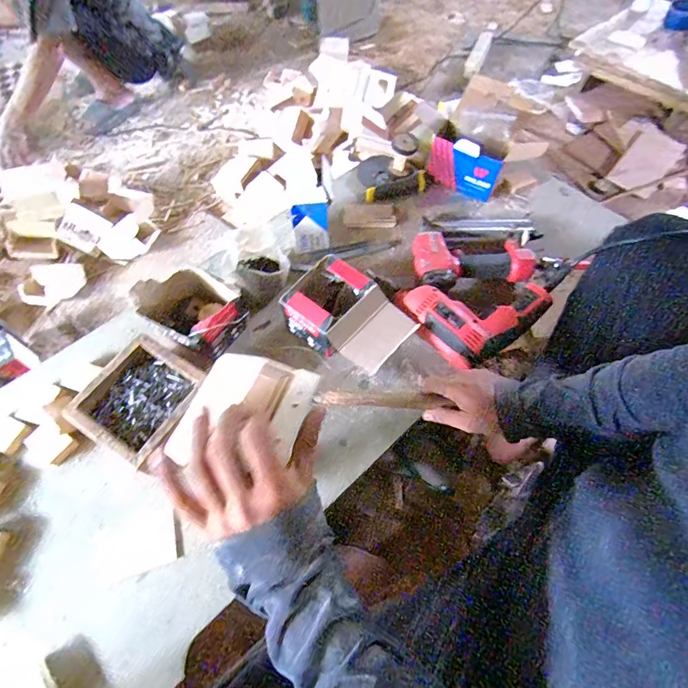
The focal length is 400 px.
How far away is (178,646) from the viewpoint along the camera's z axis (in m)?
0.47

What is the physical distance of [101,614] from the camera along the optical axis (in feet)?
1.58

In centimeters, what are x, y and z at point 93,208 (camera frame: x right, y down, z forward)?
(-67.7, -36.5, 108.6)

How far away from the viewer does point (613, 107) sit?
1155mm

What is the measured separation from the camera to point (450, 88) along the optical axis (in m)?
1.43

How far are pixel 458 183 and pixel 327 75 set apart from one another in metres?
0.61

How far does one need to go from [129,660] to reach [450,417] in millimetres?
468

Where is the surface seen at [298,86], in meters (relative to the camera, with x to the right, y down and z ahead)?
(-0.129, -0.732, 1.144)

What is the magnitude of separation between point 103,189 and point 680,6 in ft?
5.35

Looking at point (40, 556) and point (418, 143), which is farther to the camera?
point (418, 143)

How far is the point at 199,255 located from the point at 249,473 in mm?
876

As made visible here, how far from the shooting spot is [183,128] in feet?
4.48

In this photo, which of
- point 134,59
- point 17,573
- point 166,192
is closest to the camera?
point 17,573

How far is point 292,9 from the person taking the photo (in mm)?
1664

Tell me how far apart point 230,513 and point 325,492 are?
271mm

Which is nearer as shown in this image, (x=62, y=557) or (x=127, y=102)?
(x=62, y=557)

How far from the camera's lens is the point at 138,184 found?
1.19 metres

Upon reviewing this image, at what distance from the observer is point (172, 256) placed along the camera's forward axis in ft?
3.40

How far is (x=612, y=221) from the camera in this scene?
764mm

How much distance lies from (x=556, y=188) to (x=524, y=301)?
1.187 feet

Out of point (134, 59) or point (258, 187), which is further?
point (134, 59)

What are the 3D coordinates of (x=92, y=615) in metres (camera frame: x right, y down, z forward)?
(-0.302, 0.325, 0.482)

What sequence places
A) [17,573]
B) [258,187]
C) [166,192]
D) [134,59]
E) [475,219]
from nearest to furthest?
[17,573], [475,219], [258,187], [166,192], [134,59]
